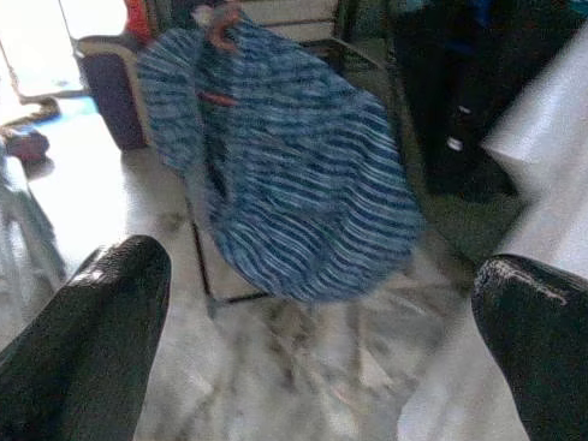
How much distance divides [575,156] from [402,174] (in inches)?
7.79

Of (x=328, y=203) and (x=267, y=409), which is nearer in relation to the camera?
(x=328, y=203)

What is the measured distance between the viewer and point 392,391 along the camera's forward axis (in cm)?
96.3

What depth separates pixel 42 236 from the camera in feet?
4.234

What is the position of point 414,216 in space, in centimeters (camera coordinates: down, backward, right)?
(-0.4, -57.6, 14.2)

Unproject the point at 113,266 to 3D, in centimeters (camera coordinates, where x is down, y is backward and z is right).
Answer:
(0.8, -8.2, -3.0)

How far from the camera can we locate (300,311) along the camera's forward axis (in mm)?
1157

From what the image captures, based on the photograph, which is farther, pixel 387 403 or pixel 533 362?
pixel 387 403

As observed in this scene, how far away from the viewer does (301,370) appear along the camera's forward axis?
1.017 meters

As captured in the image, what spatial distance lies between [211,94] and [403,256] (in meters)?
0.311

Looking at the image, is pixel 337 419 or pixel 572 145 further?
pixel 337 419

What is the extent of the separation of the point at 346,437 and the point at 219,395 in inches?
10.61

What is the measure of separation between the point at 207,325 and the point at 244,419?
0.279 metres

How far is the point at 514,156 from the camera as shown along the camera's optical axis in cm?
39.7

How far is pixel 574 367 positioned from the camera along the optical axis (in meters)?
0.072

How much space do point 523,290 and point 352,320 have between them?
1066 mm

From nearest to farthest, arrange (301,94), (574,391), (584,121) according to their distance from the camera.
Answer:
(574,391)
(584,121)
(301,94)

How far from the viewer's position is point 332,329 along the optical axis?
3.618 ft

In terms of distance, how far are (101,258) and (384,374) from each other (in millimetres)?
987

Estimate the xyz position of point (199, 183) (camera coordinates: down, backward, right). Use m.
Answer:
(-0.051, -0.670, -0.129)

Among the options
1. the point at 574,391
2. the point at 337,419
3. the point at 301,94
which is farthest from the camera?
the point at 337,419

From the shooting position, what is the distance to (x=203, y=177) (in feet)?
2.170

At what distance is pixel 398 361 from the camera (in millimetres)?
1023
